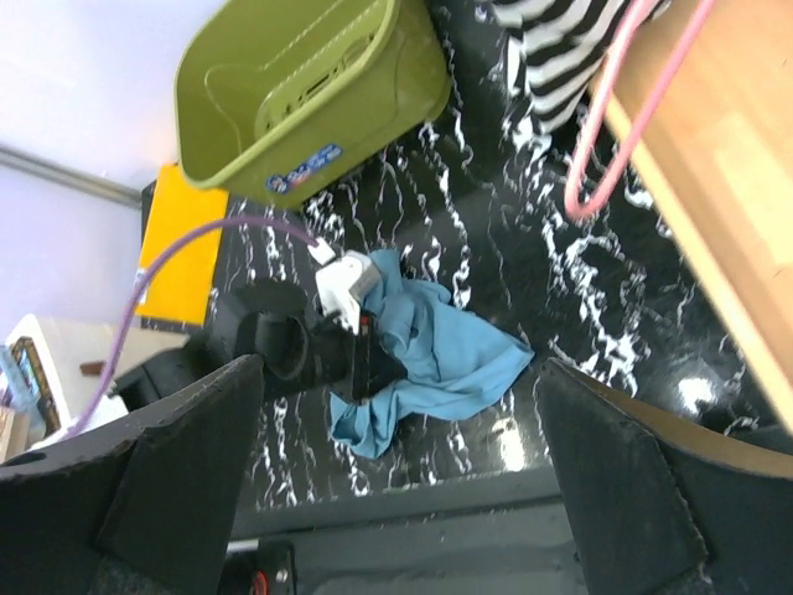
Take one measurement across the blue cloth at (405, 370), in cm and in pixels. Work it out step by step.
Physical span ≈ 21.7 cm
Edges: (351, 447), (451, 306)
Apparent span = √((451 − 351)² + (447 − 306)²) = 173 px
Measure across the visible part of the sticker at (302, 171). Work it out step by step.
Physical span ≈ 11.8 cm
Edges: (269, 190), (341, 150)
Apparent span = √((341 − 269)² + (190 − 150)²) = 82 px
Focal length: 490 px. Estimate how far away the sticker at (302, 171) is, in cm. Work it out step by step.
Distance = focal length × physical span / apparent span = 490 × 11.8 / 82 = 70.5 cm
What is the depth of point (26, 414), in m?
0.543
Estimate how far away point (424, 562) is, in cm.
54.6
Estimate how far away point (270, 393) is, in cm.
43.3
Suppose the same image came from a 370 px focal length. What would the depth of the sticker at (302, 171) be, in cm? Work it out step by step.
Distance = focal length × physical span / apparent span = 370 × 11.8 / 82 = 53.2 cm
